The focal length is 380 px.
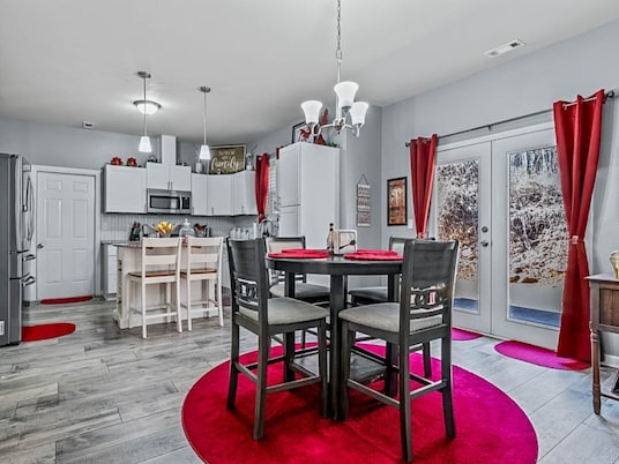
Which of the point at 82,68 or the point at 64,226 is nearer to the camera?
the point at 82,68

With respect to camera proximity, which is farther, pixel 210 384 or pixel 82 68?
pixel 82 68

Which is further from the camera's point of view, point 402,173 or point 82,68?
point 402,173

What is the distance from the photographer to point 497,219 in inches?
152

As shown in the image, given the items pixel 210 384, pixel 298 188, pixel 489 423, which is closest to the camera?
pixel 489 423

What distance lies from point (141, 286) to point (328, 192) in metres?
2.46

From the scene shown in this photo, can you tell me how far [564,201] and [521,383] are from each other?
5.24 ft

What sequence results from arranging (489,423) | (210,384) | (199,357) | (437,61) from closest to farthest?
(489,423)
(210,384)
(199,357)
(437,61)

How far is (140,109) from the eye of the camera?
4883 mm

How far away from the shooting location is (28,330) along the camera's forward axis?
3.85 m

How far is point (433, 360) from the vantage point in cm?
318

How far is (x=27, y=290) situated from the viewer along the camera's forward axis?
535cm

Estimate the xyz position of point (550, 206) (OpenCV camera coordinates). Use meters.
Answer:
(2.18, -0.24, 3.51)

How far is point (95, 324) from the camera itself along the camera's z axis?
4123 mm

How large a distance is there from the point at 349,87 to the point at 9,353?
352cm

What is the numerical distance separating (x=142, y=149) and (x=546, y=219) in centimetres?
430

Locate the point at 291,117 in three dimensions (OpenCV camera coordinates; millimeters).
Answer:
(-269, -1692, 5549)

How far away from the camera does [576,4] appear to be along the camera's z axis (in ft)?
9.23

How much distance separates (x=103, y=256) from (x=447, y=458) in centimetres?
580

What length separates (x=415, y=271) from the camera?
5.76 feet

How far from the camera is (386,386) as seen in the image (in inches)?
95.1

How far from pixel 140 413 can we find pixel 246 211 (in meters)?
4.65

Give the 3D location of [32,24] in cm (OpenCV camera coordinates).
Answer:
(-223, -167, 296)
